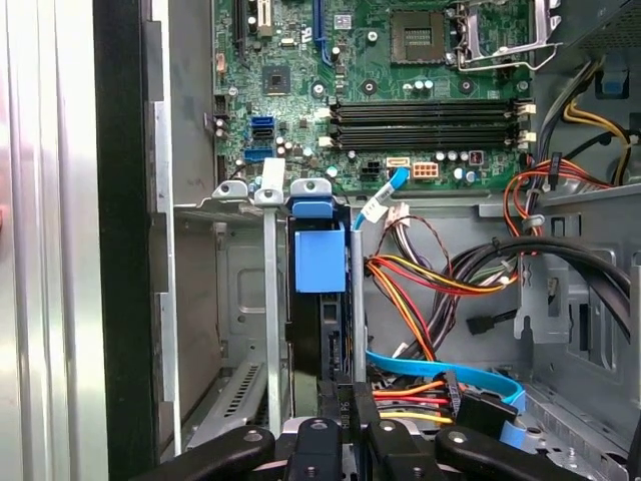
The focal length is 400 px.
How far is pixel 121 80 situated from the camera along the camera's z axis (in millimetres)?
151

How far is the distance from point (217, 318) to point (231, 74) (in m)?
0.19

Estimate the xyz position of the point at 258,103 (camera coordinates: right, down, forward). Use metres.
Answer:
(-0.048, -0.110, 0.306)

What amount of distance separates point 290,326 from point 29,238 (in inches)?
11.04

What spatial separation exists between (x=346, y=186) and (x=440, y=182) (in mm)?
74

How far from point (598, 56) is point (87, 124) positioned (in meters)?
0.40

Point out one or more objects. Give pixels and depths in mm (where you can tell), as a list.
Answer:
- disk [318, 301]: 173 mm
- flat blue data cable [441, 366]

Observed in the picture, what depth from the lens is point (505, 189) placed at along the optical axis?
1.014 ft

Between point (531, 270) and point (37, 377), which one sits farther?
point (37, 377)

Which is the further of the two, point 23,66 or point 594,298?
point 23,66

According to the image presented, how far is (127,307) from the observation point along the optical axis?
0.502 feet

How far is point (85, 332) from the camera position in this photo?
0.33 m

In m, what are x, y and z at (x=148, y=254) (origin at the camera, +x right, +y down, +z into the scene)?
(-0.067, 0.003, 0.154)

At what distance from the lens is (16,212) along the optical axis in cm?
32.7

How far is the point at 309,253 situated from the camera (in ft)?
0.55

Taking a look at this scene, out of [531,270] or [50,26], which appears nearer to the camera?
[531,270]

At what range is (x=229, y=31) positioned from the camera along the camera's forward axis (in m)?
0.30

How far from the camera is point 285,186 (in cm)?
30.9
